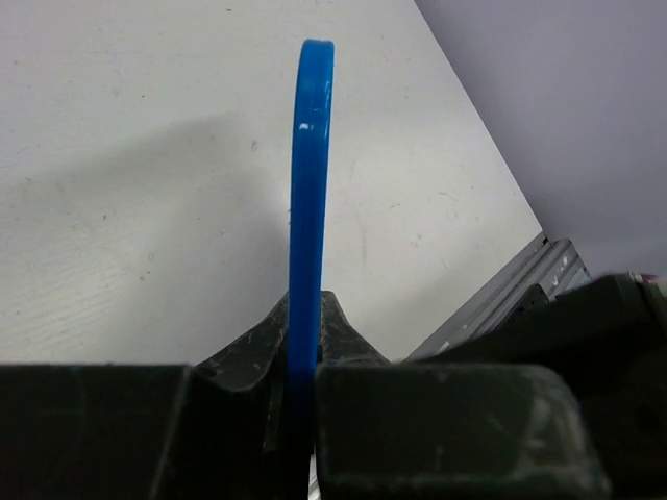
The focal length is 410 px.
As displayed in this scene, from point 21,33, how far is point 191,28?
0.509ft

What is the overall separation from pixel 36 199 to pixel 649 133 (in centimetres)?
80.6

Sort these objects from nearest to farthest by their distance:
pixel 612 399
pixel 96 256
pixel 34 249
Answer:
pixel 612 399
pixel 34 249
pixel 96 256

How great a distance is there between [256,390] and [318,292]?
2.5cm

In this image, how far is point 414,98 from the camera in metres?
0.633

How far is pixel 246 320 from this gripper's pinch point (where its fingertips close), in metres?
0.216

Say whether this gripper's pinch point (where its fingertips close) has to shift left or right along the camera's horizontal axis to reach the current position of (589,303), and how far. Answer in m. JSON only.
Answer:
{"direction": "right", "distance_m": 0.103}

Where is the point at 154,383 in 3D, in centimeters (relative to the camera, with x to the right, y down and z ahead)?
(-1.4, 1.1, 3.3)

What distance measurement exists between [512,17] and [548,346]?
0.737 metres

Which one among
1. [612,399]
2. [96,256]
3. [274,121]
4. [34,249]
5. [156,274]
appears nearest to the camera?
[612,399]

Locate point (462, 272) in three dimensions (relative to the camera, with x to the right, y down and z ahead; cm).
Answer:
(18.5, 2.5, 55.5)

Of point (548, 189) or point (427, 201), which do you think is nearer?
point (427, 201)

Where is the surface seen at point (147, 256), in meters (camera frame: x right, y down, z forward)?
(-0.140, 0.002, 0.321)

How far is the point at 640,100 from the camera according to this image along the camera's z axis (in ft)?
2.053

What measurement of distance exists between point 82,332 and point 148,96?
0.710ft

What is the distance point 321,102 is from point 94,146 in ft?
1.054

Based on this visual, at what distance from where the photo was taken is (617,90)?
63.9 cm

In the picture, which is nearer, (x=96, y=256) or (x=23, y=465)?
(x=23, y=465)

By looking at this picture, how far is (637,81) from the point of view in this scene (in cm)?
62.1

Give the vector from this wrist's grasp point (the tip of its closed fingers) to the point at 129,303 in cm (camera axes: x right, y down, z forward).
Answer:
(-14.0, 2.0, 15.3)

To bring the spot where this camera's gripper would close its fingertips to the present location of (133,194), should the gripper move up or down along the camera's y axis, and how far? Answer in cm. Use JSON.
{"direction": "up", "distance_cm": 6.5}

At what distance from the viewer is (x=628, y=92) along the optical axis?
63.1cm

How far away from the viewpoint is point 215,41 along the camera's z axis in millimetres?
436

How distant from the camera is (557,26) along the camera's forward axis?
659mm

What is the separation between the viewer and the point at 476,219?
62.0 cm

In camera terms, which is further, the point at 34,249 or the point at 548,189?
the point at 548,189

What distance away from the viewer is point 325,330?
0.103 meters
